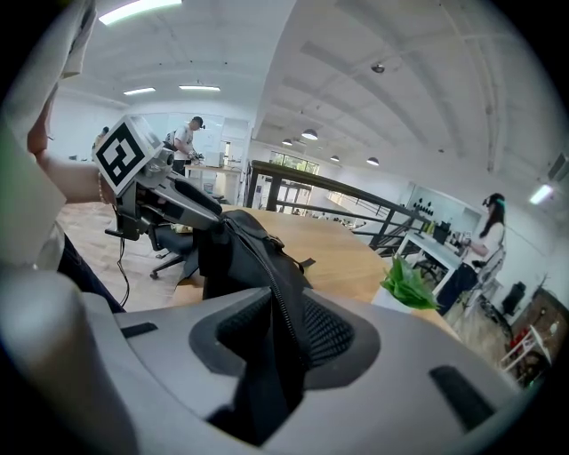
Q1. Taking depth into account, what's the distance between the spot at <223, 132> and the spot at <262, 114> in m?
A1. Roughly 2.49m

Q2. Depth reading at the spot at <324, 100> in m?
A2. Roughly 3.15m

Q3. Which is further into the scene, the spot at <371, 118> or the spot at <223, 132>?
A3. The spot at <223, 132>

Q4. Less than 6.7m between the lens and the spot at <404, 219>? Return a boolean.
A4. True

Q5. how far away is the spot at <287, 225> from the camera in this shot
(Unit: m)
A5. Roughly 0.67m

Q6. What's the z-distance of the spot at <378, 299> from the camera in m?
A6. Roughly 0.27m

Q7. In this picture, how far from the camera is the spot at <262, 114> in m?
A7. Roughly 2.64m

